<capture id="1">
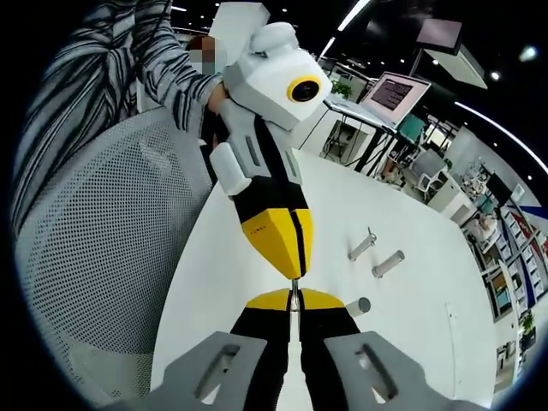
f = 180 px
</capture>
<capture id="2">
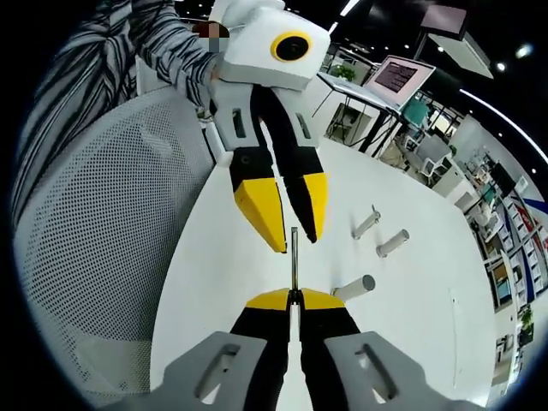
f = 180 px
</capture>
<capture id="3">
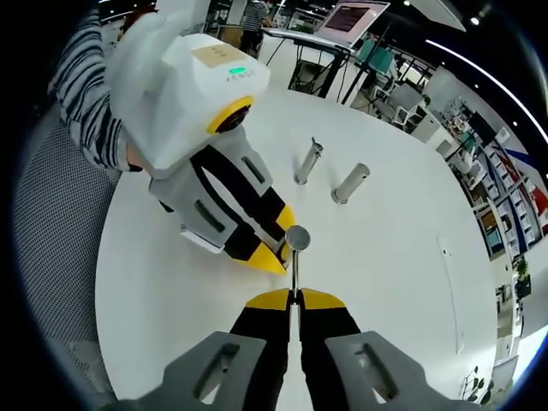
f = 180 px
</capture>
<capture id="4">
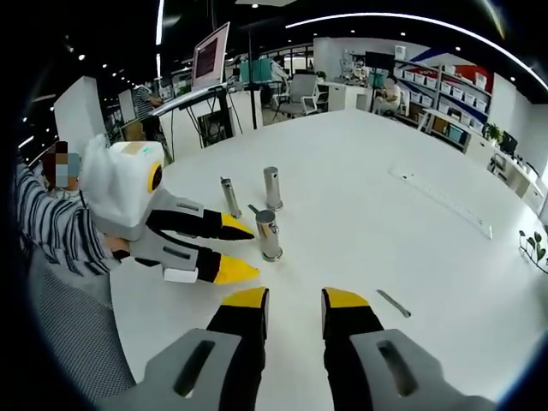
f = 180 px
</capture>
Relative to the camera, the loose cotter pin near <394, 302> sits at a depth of 0.16 metres.
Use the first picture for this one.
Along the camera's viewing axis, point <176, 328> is 0.14 metres out.
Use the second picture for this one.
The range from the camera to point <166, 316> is 0.14 metres.
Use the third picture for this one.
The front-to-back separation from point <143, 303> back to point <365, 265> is 0.09 metres.
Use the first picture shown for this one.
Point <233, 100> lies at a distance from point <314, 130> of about 1.95 metres.
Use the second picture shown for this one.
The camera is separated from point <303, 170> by 0.12 metres.
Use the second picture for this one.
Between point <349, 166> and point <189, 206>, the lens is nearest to point <189, 206>.
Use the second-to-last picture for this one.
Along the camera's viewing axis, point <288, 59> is 1.34 metres out.
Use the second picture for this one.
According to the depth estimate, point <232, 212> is 0.25 metres from the camera.
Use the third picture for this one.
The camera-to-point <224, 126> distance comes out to 0.07 metres.
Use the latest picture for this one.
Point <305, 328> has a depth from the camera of 0.15 metres.
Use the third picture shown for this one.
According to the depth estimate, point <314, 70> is 1.84 metres from the camera.
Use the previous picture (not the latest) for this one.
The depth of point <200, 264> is 0.16 metres.
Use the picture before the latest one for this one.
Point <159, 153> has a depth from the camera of 0.06 metres.
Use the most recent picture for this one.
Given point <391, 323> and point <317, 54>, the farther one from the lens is point <317, 54>.
